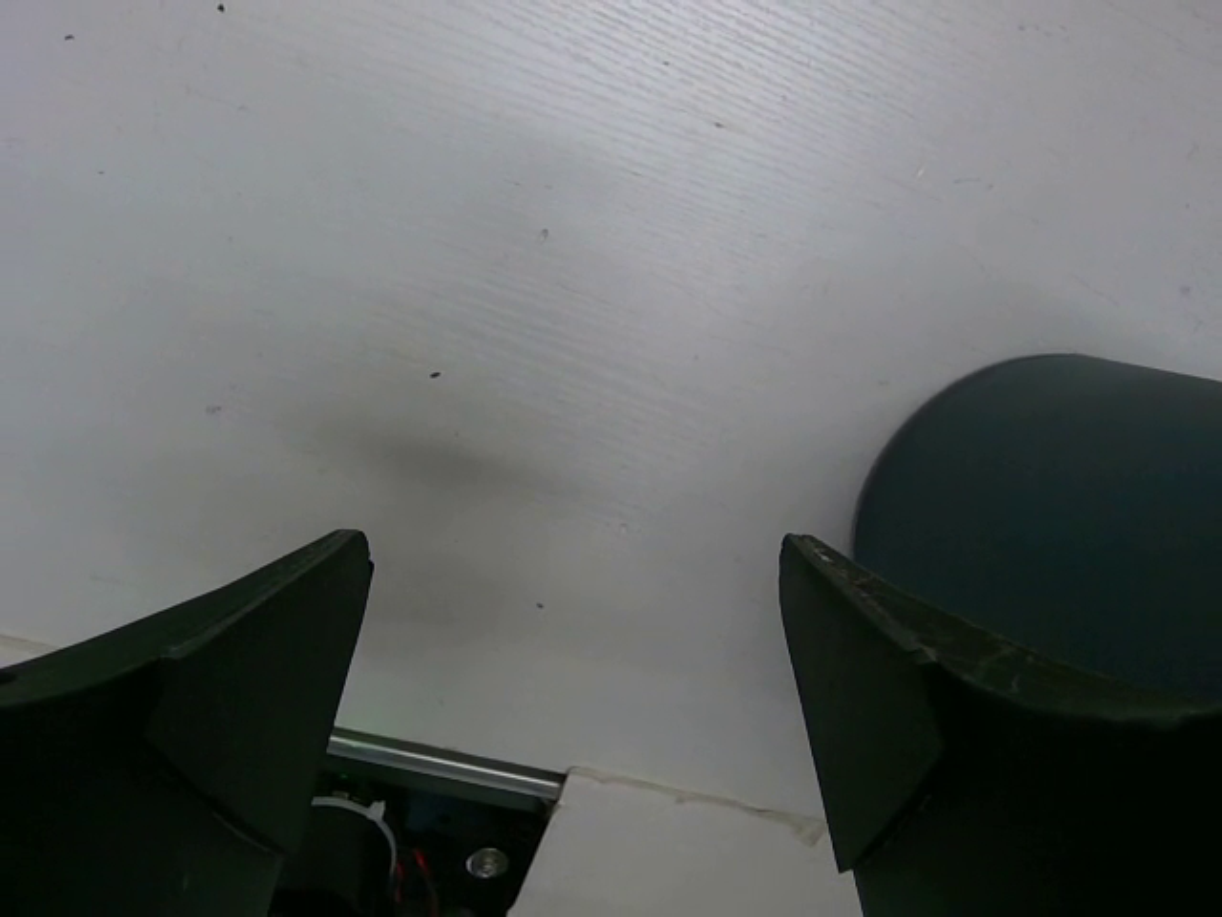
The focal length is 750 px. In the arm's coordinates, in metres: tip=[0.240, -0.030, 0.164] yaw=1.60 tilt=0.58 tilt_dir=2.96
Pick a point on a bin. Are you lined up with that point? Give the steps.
Bin: at (1051, 497)
Going straight down, the gripper lands at: (532, 383)
Gap right in the picture ≈ 0.156 m
Gap up in the picture ≈ -0.019 m
Picture right, in the arm's axes = (cos(yaw), sin(yaw)) = (cos(1.60), sin(1.60)) = (-0.029, 1.000)
Picture up, in the arm's axes = (-sin(yaw), cos(yaw)) = (-1.000, -0.029)
Move = gap right · picture right + gap up · picture up = 0.156 · (-0.029, 1.000) + (-0.019) · (-1.000, -0.029) = (0.014, 0.157) m
Goal = tip + move = (0.240, -0.030) + (0.014, 0.157) = (0.254, 0.127) m
Distance to move = √(0.014² + 0.157²) = 0.158 m
Lined up (within 0.02 m)? 0.158 ≥ 0.02, so no
